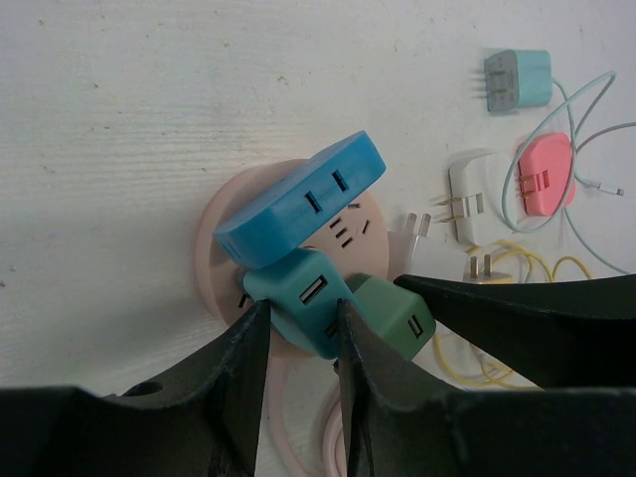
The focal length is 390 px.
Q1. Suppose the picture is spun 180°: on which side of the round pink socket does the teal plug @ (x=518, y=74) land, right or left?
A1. left

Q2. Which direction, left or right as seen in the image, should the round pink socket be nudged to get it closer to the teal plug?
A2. right

